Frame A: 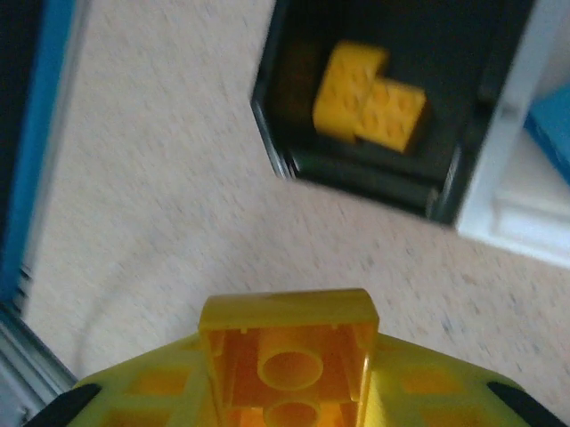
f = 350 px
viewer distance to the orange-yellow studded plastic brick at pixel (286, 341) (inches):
3
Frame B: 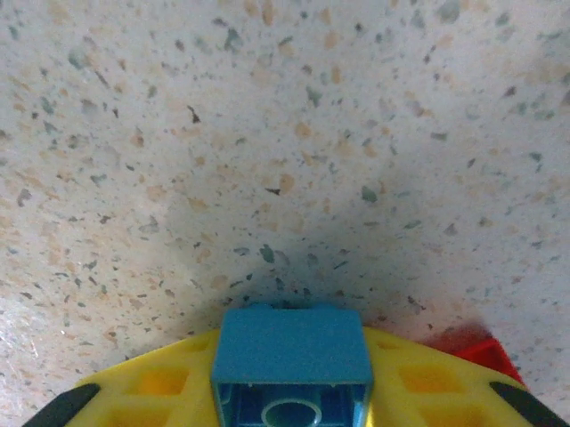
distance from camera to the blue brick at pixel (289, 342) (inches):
3
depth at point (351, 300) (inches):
3
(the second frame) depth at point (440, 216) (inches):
3
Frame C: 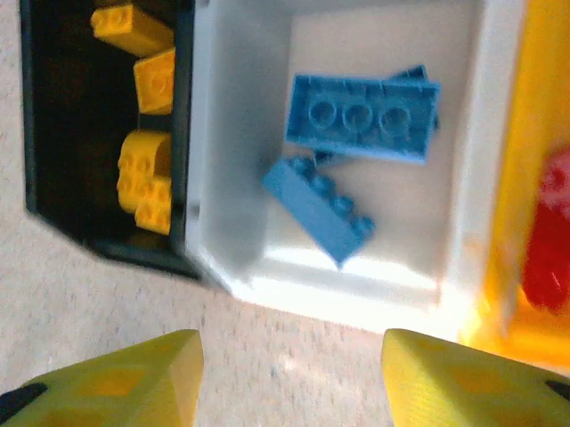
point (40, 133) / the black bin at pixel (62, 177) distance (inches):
1
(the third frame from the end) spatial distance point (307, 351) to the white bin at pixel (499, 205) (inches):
6
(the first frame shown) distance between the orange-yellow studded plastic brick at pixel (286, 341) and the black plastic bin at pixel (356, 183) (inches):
6
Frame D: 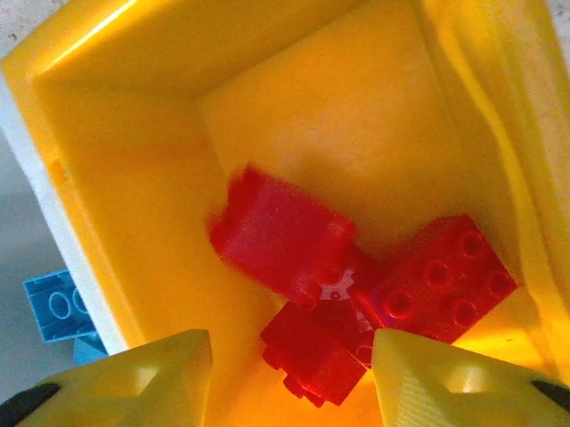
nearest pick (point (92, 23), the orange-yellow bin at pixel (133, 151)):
point (92, 23)
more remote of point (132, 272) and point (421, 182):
point (421, 182)
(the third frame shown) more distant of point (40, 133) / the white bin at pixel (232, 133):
point (40, 133)
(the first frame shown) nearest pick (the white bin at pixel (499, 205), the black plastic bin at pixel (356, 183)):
white bin
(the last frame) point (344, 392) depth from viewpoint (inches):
5
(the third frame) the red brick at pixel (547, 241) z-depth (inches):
6
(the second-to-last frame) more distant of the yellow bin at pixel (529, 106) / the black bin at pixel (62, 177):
black bin
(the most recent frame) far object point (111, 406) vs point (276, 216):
point (276, 216)
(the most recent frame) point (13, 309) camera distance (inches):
7
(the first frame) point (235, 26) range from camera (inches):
12
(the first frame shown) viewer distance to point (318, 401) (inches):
3
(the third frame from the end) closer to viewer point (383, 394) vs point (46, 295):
point (383, 394)
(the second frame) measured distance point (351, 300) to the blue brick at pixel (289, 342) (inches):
1
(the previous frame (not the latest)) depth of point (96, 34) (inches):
9
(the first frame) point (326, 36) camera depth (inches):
9
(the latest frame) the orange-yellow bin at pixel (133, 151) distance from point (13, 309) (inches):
5
